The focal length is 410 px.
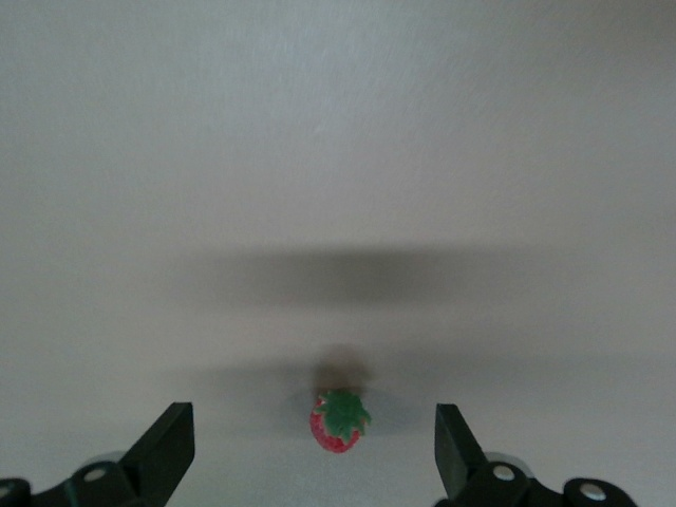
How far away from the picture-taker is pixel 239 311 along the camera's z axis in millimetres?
218

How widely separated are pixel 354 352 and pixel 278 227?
7.9cm

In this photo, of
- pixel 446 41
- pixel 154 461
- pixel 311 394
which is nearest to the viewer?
pixel 154 461

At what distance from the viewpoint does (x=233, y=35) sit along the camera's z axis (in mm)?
187

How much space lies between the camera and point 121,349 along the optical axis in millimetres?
223

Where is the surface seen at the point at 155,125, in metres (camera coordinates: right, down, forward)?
(-0.089, -0.064, 0.196)

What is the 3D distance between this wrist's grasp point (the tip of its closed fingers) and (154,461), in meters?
0.063

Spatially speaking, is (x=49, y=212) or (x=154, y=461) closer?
(x=154, y=461)

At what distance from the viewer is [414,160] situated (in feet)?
0.655

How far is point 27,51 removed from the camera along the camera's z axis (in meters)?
0.188

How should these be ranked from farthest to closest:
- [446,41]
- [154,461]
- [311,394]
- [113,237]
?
[311,394] > [113,237] > [446,41] > [154,461]

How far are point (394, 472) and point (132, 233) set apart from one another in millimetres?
200

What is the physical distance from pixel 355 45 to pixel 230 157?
0.258ft

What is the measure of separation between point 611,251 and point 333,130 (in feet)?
0.509

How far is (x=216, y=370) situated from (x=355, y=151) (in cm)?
14.0

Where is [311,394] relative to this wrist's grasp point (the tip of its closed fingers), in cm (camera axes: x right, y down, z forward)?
(-0.7, 1.4, 6.5)

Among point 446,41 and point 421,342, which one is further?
point 421,342

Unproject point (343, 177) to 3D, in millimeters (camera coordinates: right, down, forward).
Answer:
(1, -39, 202)

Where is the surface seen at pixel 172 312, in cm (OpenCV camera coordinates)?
(-9.0, 2.9, 21.8)

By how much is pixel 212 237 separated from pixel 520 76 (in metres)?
0.168

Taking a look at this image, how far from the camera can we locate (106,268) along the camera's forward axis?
0.213 meters

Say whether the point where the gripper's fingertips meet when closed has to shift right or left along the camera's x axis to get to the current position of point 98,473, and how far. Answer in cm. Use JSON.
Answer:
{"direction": "left", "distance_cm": 5.1}

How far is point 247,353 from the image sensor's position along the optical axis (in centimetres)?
22.4

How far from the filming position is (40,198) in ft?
0.670

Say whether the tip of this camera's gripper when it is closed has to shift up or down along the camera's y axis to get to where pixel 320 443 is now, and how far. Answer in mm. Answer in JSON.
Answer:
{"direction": "down", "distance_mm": 33}

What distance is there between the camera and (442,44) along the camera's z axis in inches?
7.37
